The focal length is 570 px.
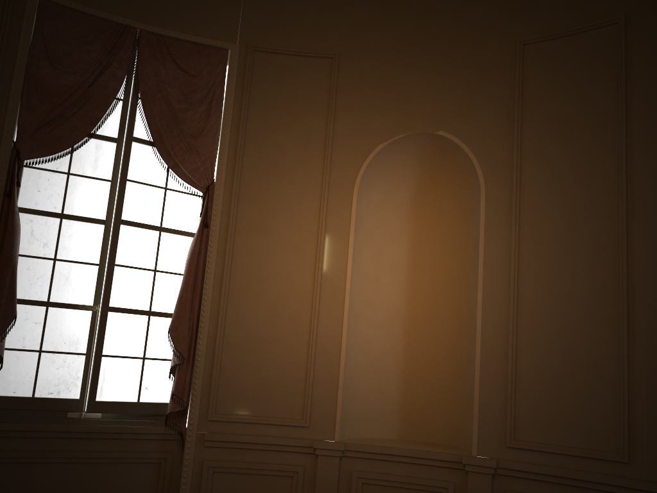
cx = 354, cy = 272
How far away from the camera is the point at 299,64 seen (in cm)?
440

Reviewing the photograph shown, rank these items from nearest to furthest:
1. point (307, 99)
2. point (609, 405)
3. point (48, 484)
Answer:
1. point (609, 405)
2. point (48, 484)
3. point (307, 99)

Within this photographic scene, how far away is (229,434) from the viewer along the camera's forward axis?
3.88 meters

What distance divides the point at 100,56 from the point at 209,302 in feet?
6.23

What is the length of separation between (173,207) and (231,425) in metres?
1.65

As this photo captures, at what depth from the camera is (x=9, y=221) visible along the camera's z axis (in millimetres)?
3551

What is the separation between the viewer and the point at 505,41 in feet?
13.5

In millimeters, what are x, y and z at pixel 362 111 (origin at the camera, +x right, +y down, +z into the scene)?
(56, -1224, 4317)

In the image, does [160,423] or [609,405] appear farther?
[160,423]

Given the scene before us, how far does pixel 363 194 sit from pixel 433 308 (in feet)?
3.37

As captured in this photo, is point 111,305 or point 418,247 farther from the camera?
point 418,247

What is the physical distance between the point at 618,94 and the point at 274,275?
102 inches

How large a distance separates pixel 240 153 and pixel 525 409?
2682mm

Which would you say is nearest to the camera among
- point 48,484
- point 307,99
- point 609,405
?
point 609,405

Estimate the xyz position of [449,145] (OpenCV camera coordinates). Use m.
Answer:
(0.71, -0.95, 4.24)

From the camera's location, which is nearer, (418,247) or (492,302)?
(492,302)

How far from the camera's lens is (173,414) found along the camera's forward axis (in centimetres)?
398

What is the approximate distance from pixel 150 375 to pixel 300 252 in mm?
1375

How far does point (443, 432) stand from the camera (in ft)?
13.7

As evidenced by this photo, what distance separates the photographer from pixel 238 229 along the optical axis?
13.6 feet

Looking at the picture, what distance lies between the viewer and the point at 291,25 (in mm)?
4442

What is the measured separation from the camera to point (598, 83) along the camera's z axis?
12.3 ft

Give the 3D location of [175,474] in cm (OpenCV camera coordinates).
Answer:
(-128, 144, 407)
